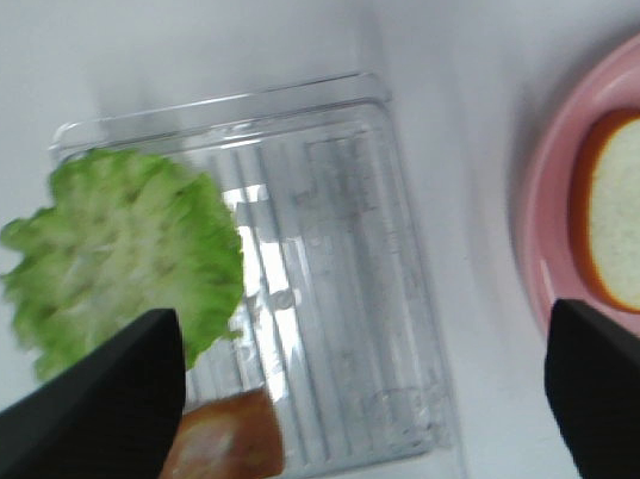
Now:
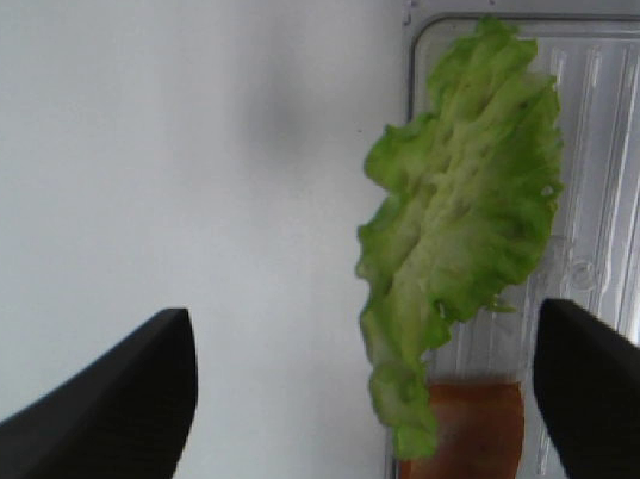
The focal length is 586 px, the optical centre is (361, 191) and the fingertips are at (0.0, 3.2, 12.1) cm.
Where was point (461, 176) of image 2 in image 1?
[149, 245]
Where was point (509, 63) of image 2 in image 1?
[142, 170]
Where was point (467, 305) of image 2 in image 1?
[201, 338]
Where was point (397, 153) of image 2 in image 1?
[39, 232]
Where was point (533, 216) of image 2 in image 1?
[228, 265]
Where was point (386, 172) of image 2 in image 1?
[27, 243]
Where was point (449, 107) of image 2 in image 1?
[89, 201]
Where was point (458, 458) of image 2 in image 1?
[235, 460]
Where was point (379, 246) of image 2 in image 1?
[34, 290]
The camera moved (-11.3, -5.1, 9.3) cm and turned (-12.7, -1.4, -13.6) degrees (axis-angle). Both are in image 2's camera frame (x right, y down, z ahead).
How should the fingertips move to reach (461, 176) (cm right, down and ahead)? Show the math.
Match in image 1: (149, 245)
Lens distortion: small
Corrected for the turn = (149, 245) rotated by (12.7, 1.4, 13.6) degrees = (171, 66)
Shift in x = 171 - 461 = -290 px
Pixels from centre = 171 - 361 = -190 px
Depth = (focal length * move right - pixels from centre * move ahead) / shift = (586 * (-11.3) - (-190) * 9.3) / (-290) = (-6621.8 - (-1767)) / (-290) = -4854.8 / (-290) = 16.7 cm
Right of the camera = (x - centre x) * depth / focal length = (461 - 361) * 16.7 / 586 = 2.8 cm
Down from the camera = (y - centre y) * depth / focal length = (176 - 191) * 16.7 / 586 = -0.4 cm
From the fingertips = (right, down, depth) - fingertips = (2.8, -0.4, 16.7) - (0.0, 3.2, 12.1) = (2.8, -3.6, 4.6) cm
If I closed now, would that point be between the fingertips? no
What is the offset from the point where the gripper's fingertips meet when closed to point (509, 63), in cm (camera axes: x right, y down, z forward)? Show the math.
Match in image 1: (142, 170)
Lens distortion: small
Corrected for the turn = (142, 170) rotated by (12.7, 1.4, 13.6) degrees = (176, -13)
Shift in x = 176 - 509 = -333 px
Pixels from centre = 176 - 361 = -185 px
Depth = (focal length * move right - pixels from centre * move ahead) / shift = (586 * (-11.3) - (-185) * 9.3) / (-333) = (-6621.8 - (-1720.5)) / (-333) = -4901.3 / (-333) = 14.7 cm
Right of the camera = (x - centre x) * depth / focal length = (509 - 361) * 14.7 / 586 = 3.7 cm
Down from the camera = (y - centre y) * depth / focal length = (63 - 191) * 14.7 / 586 = -3.2 cm
From the fingertips = (right, down, depth) - fingertips = (3.7, -3.2, 14.7) - (0.0, 3.2, 12.1) = (3.7, -6.4, 2.6) cm
If I closed now, would that point be between the fingertips? no
